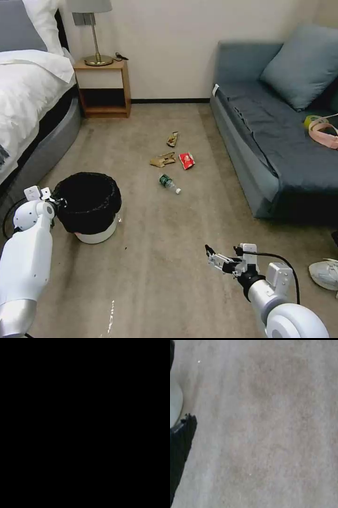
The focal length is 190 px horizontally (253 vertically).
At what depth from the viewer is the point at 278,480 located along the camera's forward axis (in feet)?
1.457

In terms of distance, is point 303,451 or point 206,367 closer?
point 303,451

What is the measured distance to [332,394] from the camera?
49.8 centimetres

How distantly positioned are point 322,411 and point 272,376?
19.0 centimetres

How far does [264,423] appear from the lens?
52.8 centimetres

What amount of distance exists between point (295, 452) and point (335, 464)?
95mm

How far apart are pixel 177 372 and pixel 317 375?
561 mm

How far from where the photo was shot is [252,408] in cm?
56.5

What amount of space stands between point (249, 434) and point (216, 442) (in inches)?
4.07

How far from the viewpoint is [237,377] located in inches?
25.56

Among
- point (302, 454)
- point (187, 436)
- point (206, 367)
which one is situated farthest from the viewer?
point (206, 367)

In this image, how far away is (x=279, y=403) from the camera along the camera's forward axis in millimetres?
542

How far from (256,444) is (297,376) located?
206 mm

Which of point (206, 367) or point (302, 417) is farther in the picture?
point (206, 367)

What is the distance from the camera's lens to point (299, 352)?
23.89 inches

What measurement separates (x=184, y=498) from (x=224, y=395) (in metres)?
0.270

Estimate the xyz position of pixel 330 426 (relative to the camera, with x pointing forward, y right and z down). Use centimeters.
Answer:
(46.1, 19.1, 0.5)

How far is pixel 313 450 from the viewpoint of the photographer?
0.447 metres

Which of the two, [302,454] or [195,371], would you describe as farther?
[195,371]

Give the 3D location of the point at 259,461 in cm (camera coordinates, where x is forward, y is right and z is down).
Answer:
(48.1, 1.4, 7.4)

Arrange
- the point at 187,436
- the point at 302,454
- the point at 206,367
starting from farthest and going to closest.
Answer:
the point at 206,367, the point at 302,454, the point at 187,436

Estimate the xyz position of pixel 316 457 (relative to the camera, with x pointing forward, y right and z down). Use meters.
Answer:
(0.439, 0.148, 0.059)

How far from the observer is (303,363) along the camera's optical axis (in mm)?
579
